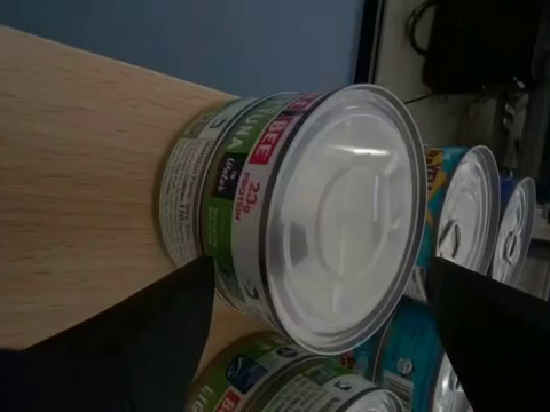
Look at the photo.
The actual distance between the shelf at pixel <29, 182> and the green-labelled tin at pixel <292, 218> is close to 3.0 in.
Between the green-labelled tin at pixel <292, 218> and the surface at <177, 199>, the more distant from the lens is the surface at <177, 199>.
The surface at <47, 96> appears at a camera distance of 4.3 in.
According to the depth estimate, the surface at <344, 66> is 16.4 in from the camera.
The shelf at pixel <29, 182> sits 4.3 in from the camera.
